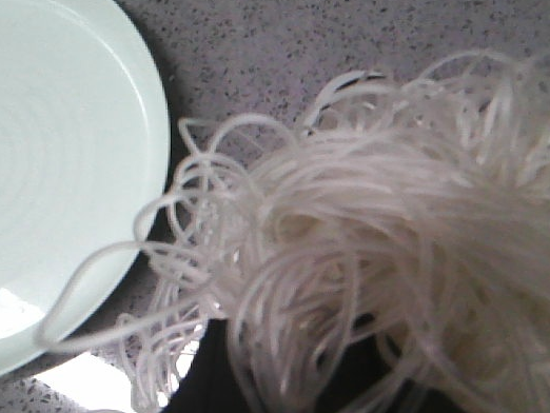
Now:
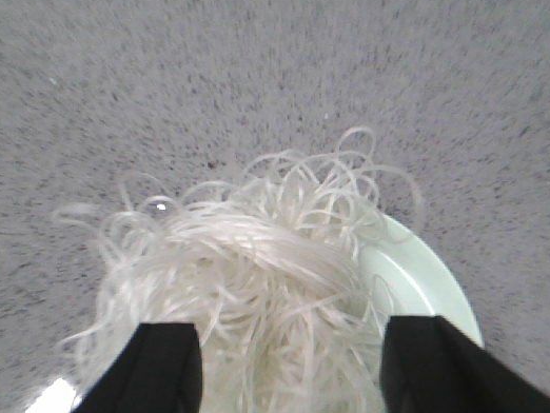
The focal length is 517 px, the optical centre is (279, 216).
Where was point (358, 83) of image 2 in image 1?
out of view
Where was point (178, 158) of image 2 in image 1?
out of view
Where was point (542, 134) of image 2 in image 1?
out of view
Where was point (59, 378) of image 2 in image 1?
out of view
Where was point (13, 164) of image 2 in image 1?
out of view
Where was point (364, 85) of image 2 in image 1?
out of view
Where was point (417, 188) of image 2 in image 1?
out of view
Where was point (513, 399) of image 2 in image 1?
on the gripper
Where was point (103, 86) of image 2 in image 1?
out of view
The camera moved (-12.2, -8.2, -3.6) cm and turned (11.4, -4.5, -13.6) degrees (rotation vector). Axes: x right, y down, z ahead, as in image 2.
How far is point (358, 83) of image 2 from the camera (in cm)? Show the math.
In image 1: out of view, so can't triangulate
Estimated depth: about 34.5 cm
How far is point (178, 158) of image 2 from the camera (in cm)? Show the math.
In image 1: out of view, so can't triangulate
Estimated depth: about 32.2 cm
